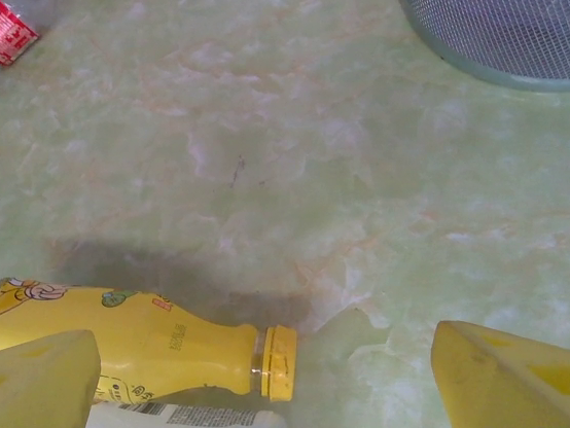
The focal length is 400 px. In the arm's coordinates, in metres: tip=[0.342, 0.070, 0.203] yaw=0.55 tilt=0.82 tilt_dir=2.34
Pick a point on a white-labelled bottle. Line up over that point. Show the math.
White-labelled bottle: pixel (183, 419)
Where the gripper would land: (332, 338)
Offset right in the image ≈ -0.084 m
Offset up in the image ≈ -0.042 m
Image right, in the arm's axes = (cos(yaw), sin(yaw)) = (cos(0.55), sin(0.55)) = (0.853, 0.523)
Image up, in the arm's axes = (-sin(yaw), cos(yaw)) = (-0.523, 0.853)
Move = offset right × image right + offset up × image up = -0.084 × (0.853, 0.523) + (-0.042) × (-0.523, 0.853) = (-0.050, -0.080) m
Target = tip + move = (0.342, 0.070) + (-0.050, -0.080) = (0.292, -0.010) m
Distance to move = √((-0.050)² + (-0.080)²) = 0.094 m
Lined up to begin with (within 0.02 m)? 0.094 ≥ 0.02, so no
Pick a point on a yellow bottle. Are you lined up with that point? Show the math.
Yellow bottle: pixel (121, 347)
Where the gripper would land: (332, 338)
Offset right in the image ≈ -0.115 m
Offset up in the image ≈ -0.002 m
Image right, in the arm's axes = (cos(yaw), sin(yaw)) = (cos(0.55), sin(0.55)) = (0.853, 0.523)
Image up, in the arm's axes = (-sin(yaw), cos(yaw)) = (-0.523, 0.853)
Move = offset right × image right + offset up × image up = -0.115 × (0.853, 0.523) + (-0.002) × (-0.523, 0.853) = (-0.097, -0.062) m
Target = tip + move = (0.342, 0.070) + (-0.097, -0.062) = (0.245, 0.008) m
Distance to move = √((-0.097)² + (-0.062)²) = 0.115 m
Lined up (within 0.02 m)? 0.115 ≥ 0.02, so no
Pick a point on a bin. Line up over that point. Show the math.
Bin: pixel (501, 12)
Where the gripper would land: (332, 338)
Offset right in the image ≈ 0.120 m
Offset up in the image ≈ 0.177 m
Image right, in the arm's axes = (cos(yaw), sin(yaw)) = (cos(0.55), sin(0.55)) = (0.853, 0.523)
Image up, in the arm's axes = (-sin(yaw), cos(yaw)) = (-0.523, 0.853)
Move = offset right × image right + offset up × image up = 0.120 × (0.853, 0.523) + 0.177 × (-0.523, 0.853) = (0.010, 0.214) m
Target = tip + move = (0.342, 0.070) + (0.010, 0.214) = (0.352, 0.284) m
Distance to move = √(0.010² + 0.214²) = 0.214 m
Lined up to begin with (within 0.02 m)? 0.214 ≥ 0.02, so no
